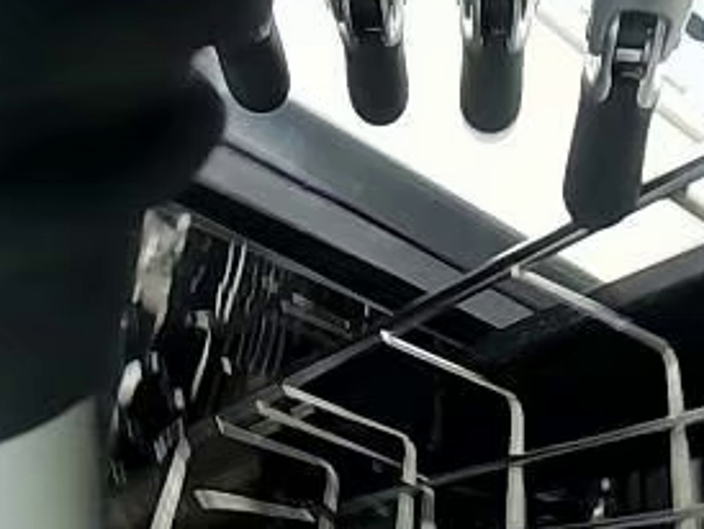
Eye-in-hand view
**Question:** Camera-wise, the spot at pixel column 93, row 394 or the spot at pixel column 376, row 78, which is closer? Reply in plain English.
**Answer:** Going with the spot at pixel column 93, row 394.

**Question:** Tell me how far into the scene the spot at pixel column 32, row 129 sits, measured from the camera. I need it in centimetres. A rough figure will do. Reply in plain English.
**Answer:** The depth is 5cm.

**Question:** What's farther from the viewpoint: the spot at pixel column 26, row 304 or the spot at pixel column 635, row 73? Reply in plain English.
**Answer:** The spot at pixel column 635, row 73 sits farther back.

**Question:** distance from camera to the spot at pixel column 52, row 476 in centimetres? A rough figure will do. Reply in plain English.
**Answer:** That's 8cm.

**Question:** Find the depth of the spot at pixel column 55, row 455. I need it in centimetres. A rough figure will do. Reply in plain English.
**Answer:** Maybe 8cm.

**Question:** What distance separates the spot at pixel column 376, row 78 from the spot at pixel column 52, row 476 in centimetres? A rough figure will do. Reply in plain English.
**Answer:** I get 13cm.

